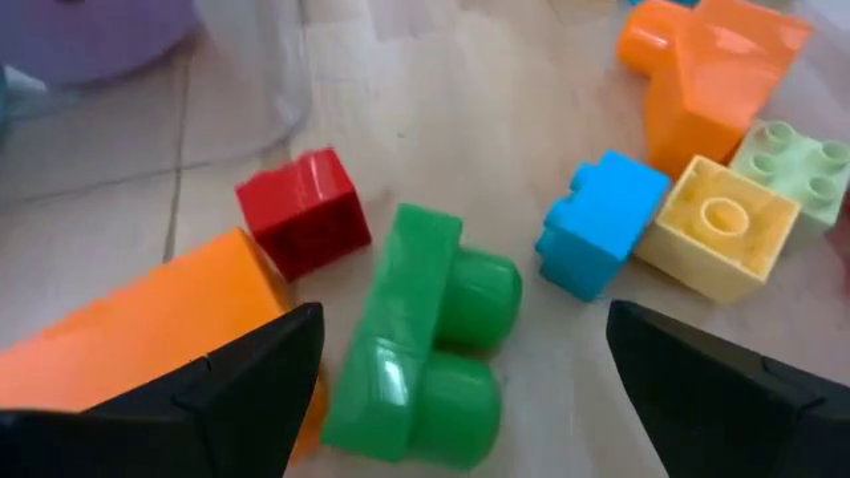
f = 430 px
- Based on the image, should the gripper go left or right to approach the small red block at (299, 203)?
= left
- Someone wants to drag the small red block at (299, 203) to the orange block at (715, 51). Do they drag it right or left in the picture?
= right
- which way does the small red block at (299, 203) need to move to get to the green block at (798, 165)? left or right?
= right
